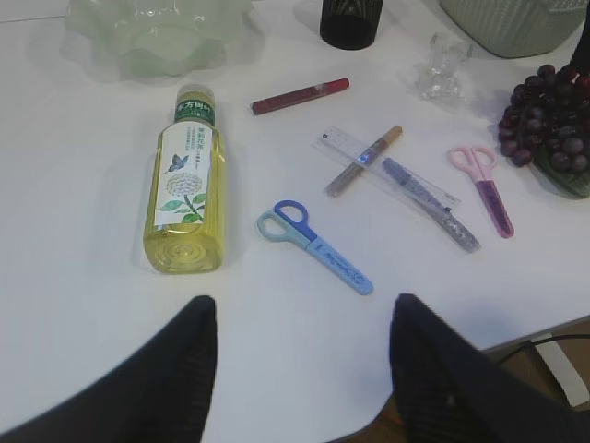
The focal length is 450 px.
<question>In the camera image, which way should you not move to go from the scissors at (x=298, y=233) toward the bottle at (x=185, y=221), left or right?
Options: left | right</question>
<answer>right</answer>
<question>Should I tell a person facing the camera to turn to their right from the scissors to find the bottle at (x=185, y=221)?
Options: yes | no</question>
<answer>yes</answer>
